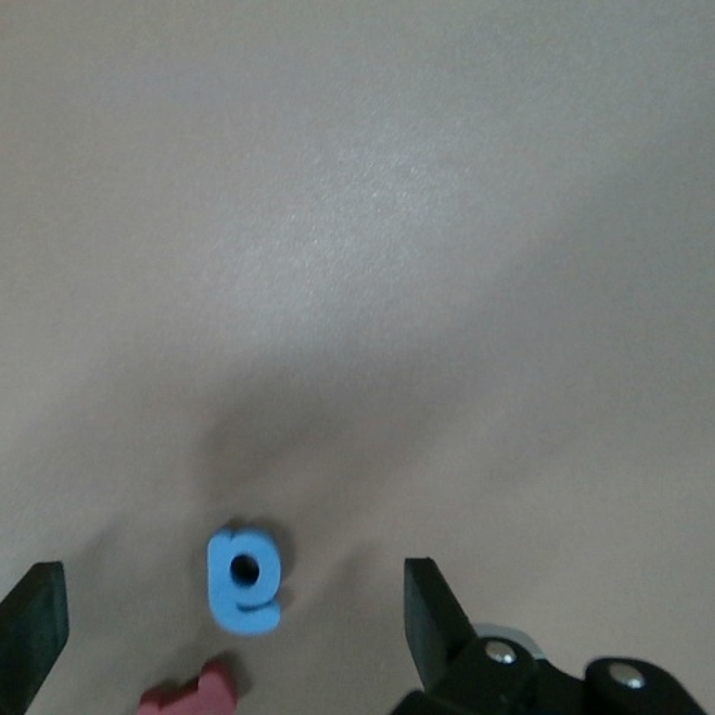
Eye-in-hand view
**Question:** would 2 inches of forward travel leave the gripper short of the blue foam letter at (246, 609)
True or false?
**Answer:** false

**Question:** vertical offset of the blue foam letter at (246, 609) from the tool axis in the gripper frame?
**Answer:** 1.0 inches down

